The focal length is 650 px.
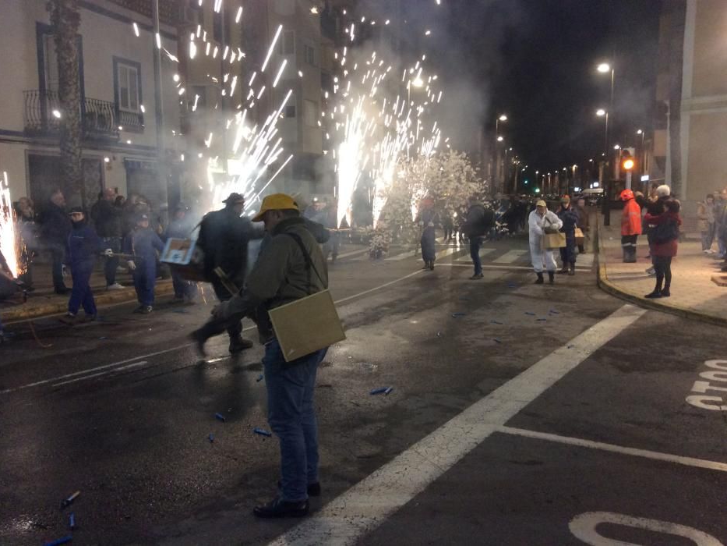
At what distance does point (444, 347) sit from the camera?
802 cm

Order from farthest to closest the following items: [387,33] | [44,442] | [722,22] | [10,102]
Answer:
[387,33]
[722,22]
[10,102]
[44,442]

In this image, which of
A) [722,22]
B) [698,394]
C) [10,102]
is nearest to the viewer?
[698,394]

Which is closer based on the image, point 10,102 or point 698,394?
point 698,394

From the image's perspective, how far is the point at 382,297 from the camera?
11.9 metres

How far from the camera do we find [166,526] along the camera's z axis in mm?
3657

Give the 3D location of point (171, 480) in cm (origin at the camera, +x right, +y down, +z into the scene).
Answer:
(-126, 136, 426)

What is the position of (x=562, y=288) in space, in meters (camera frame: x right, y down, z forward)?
(3.94, 0.32, 12.88)

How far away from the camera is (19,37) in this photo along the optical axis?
1732 cm

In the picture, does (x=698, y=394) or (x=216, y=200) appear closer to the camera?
(x=698, y=394)

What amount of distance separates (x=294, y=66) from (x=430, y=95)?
26.9m

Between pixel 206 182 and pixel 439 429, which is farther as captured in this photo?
pixel 206 182

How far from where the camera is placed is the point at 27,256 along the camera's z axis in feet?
41.1

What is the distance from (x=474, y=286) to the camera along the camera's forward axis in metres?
13.2

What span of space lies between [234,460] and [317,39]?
3636 centimetres

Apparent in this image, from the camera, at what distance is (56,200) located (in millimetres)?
11642

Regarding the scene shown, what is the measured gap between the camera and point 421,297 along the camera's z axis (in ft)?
39.0

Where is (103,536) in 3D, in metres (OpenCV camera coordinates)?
(-1.42, 1.44, 3.55)

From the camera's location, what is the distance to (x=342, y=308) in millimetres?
10836

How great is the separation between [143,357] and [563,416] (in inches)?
187

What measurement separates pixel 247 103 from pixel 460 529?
107 feet

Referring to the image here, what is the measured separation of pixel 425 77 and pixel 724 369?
55.9 meters

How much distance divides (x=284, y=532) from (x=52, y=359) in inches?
202
